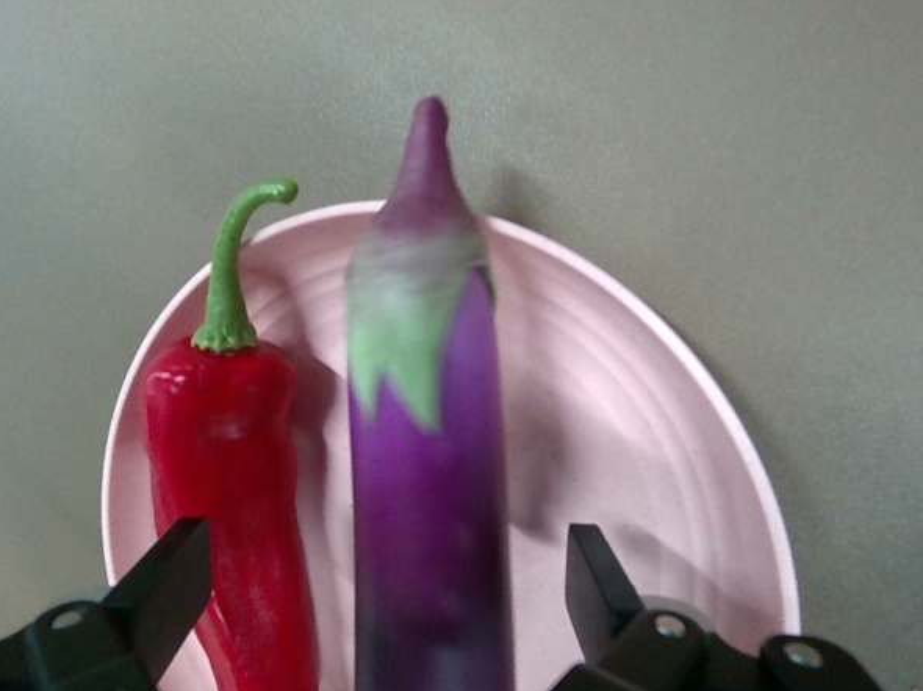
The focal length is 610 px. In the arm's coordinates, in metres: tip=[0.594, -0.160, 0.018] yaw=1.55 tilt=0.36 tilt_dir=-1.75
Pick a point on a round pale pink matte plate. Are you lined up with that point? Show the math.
Round pale pink matte plate: at (657, 416)
Going straight down, the gripper lands at: (389, 557)
Error right in the image ≈ 0.069 m
Error up in the image ≈ 0.040 m
Image right, in the arm's axes = (cos(yaw), sin(yaw)) = (cos(1.55), sin(1.55)) = (0.021, 1.000)
Image up, in the arm's axes = (-sin(yaw), cos(yaw)) = (-1.000, 0.021)
Move = error right * image right + error up * image up = 0.069 * (0.021, 1.000) + 0.040 * (-1.000, 0.021) = (-0.039, 0.070) m
Target = tip + move = (0.594, -0.160) + (-0.039, 0.070) = (0.555, -0.090) m
Length of the move = sqrt((-0.039)^2 + 0.070^2) = 0.080 m
Lined up (within 0.02 m)? 0.080 >= 0.02, so no
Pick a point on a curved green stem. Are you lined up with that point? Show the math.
Curved green stem: at (224, 304)
Going straight down, the gripper lands at: (389, 557)
Error right in the image ≈ -0.042 m
Error up in the image ≈ 0.070 m
Image right, in the arm's axes = (cos(yaw), sin(yaw)) = (cos(1.55), sin(1.55)) = (0.021, 1.000)
Image up, in the arm's axes = (-sin(yaw), cos(yaw)) = (-1.000, 0.021)
Move = error right * image right + error up * image up = -0.042 * (0.021, 1.000) + 0.070 * (-1.000, 0.021) = (-0.071, -0.041) m
Target = tip + move = (0.594, -0.160) + (-0.071, -0.041) = (0.523, -0.201) m
Length of the move = sqrt((-0.071)^2 + (-0.041)^2) = 0.082 m
Lined up (within 0.02 m)? 0.082 >= 0.02, so no
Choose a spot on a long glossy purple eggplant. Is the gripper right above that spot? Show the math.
Long glossy purple eggplant: at (430, 479)
Going straight down, the gripper lands at: (389, 557)
Error right in the image ≈ 0.023 m
Error up in the image ≈ 0.031 m
Image right, in the arm's axes = (cos(yaw), sin(yaw)) = (cos(1.55), sin(1.55)) = (0.021, 1.000)
Image up, in the arm's axes = (-sin(yaw), cos(yaw)) = (-1.000, 0.021)
Move = error right * image right + error up * image up = 0.023 * (0.021, 1.000) + 0.031 * (-1.000, 0.021) = (-0.031, 0.024) m
Target = tip + move = (0.594, -0.160) + (-0.031, 0.024) = (0.563, -0.136) m
Length of the move = sqrt((-0.031)^2 + 0.024^2) = 0.039 m
Lined up (within 0.02 m)? 0.039 >= 0.02, so no
